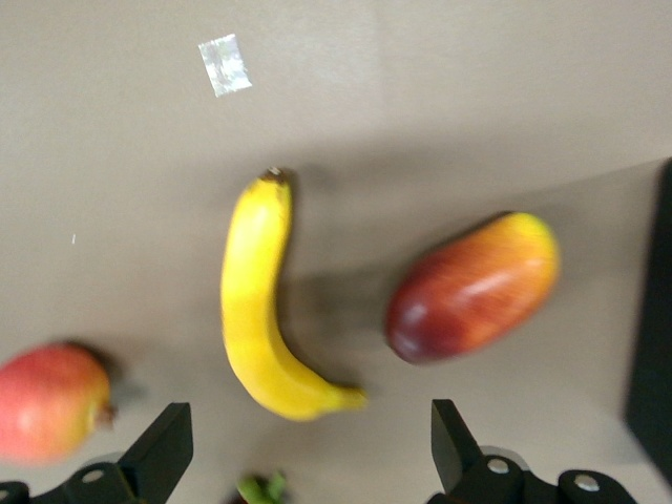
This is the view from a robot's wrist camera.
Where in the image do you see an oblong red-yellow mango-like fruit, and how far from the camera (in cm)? (x=471, y=287), 23.8 cm
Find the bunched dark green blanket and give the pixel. I don't see the bunched dark green blanket anywhere in the frame.
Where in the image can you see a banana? (x=257, y=303)
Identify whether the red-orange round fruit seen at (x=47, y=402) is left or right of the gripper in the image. Left
